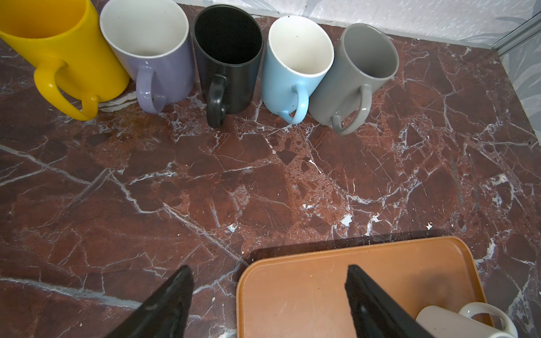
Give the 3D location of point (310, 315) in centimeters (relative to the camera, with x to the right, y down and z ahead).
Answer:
(5.2, 17.7, 24.2)

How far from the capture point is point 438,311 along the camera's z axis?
0.872ft

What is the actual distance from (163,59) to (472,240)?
0.542 m

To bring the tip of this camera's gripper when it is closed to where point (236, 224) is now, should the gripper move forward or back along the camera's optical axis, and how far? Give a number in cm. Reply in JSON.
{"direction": "forward", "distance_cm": 16.1}

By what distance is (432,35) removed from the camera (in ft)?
1.628

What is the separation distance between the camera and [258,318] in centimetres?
22.9

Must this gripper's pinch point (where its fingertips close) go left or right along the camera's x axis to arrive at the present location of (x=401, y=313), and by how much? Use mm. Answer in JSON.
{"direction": "right", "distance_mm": 45}

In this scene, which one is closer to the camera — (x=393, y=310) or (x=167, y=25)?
(x=393, y=310)

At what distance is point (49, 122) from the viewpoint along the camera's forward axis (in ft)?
0.781

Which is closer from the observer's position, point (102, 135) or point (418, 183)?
point (102, 135)

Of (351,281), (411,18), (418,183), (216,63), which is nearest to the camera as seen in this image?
(351,281)

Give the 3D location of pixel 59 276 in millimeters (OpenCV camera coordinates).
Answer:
(-225, 108, 202)

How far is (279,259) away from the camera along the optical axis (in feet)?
0.820

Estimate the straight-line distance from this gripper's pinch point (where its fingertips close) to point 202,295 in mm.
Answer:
178

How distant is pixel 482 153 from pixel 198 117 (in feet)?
1.865

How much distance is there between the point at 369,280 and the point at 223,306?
0.685 ft

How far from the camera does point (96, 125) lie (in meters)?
0.249

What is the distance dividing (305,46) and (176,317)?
292 mm

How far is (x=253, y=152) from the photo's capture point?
28.7 centimetres

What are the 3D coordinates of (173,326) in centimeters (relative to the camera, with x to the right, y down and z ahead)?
(-4.0, 6.2, 7.9)

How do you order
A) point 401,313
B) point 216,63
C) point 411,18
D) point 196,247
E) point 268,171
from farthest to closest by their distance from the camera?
1. point 411,18
2. point 268,171
3. point 196,247
4. point 216,63
5. point 401,313

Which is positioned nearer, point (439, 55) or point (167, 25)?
point (167, 25)

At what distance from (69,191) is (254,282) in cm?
24.3

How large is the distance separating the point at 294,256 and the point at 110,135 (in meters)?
0.283

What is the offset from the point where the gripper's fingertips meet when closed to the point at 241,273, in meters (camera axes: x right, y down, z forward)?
(-0.035, 0.074, 0.147)

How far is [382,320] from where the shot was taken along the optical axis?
6.5 centimetres

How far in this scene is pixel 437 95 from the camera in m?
0.416
